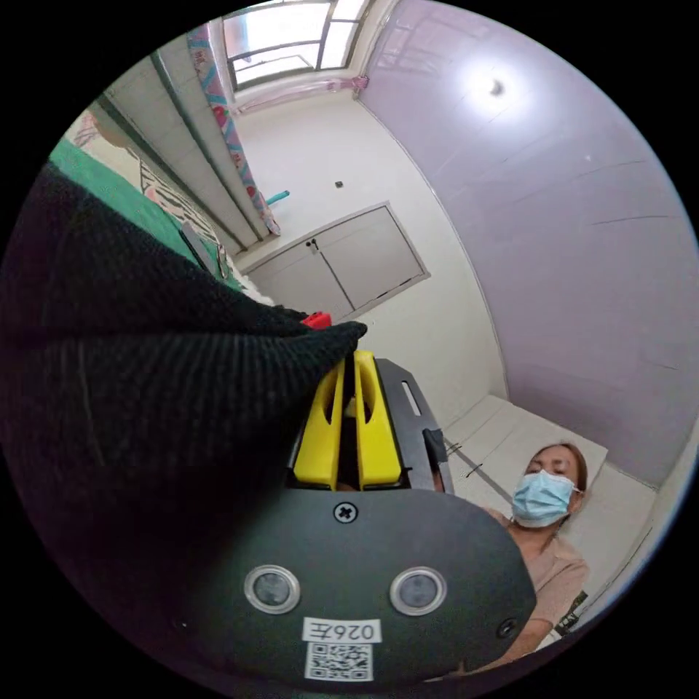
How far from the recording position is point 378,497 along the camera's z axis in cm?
5.0

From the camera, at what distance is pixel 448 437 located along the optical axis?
267.9 cm

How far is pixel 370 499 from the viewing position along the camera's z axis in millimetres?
50
